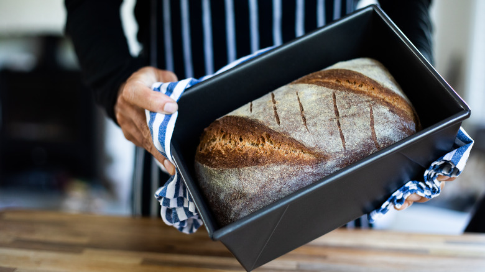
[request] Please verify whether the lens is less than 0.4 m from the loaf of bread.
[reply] No
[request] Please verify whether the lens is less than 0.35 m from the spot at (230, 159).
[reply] No
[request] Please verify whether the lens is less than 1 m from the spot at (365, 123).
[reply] Yes
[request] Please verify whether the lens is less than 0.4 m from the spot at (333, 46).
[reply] No
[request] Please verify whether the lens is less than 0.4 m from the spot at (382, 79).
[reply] No
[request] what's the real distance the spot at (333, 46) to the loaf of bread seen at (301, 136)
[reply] ~0.159 m
